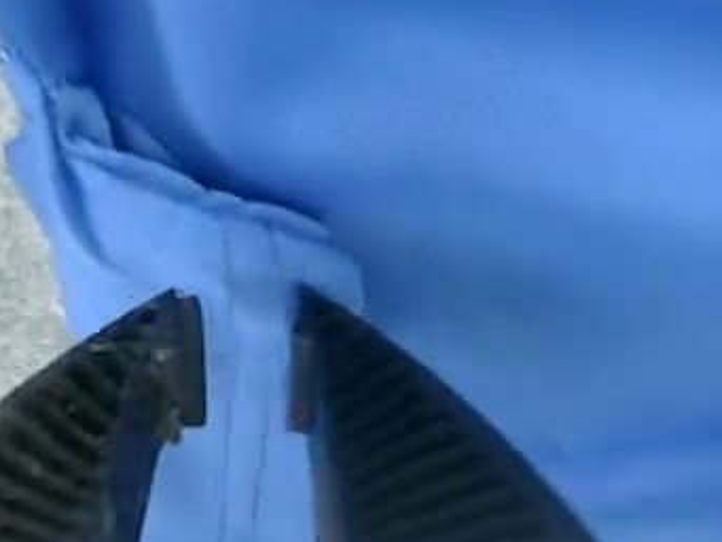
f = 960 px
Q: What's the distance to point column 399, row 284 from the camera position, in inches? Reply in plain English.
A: Estimated at 5.9 inches.
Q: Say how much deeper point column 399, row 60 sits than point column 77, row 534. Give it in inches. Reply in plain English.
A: By about 1.4 inches.
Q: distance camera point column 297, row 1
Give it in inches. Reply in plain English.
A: Estimated at 4.8 inches.
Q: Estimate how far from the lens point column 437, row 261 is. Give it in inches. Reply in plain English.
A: That's 5.8 inches.
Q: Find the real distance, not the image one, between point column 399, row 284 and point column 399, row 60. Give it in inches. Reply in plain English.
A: About 1.5 inches.
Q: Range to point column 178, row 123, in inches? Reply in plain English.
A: Maybe 5.3 inches.
